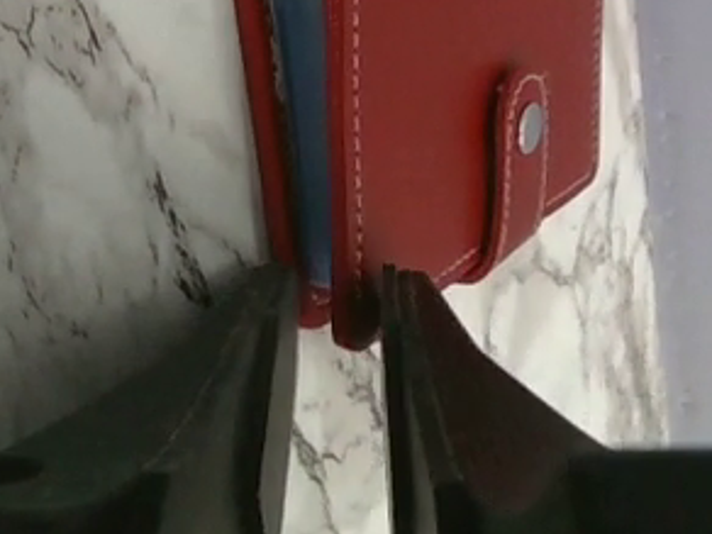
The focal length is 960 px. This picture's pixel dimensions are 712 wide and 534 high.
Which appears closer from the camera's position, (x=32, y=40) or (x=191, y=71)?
(x=32, y=40)

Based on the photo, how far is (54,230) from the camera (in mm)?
117

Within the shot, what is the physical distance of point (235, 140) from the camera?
143mm

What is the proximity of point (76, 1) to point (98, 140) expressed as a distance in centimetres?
1.8

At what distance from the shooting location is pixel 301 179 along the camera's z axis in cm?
14.8

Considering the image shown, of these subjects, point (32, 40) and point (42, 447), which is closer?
point (42, 447)

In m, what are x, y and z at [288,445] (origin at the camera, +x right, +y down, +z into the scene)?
(-0.011, 0.029, 0.161)

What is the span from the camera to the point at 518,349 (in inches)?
9.88

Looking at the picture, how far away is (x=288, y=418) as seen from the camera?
15.8 centimetres

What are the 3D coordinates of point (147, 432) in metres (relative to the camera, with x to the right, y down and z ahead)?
(-0.018, 0.014, 0.085)

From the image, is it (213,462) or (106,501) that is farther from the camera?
(213,462)

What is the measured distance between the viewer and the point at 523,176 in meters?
0.18

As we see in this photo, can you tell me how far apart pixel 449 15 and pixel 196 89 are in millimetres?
45

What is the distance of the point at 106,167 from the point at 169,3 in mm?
24

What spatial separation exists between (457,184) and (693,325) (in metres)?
0.25

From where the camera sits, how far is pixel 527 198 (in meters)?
0.18

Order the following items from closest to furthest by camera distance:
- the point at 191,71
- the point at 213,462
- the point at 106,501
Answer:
the point at 106,501, the point at 213,462, the point at 191,71

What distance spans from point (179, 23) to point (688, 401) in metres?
0.34

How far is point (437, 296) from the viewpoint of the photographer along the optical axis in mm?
126

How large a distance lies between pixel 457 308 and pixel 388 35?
3.49 inches

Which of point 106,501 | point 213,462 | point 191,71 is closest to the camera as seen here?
point 106,501

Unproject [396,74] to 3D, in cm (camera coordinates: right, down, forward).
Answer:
(0.6, -3.0, 14.5)

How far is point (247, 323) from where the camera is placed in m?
0.12
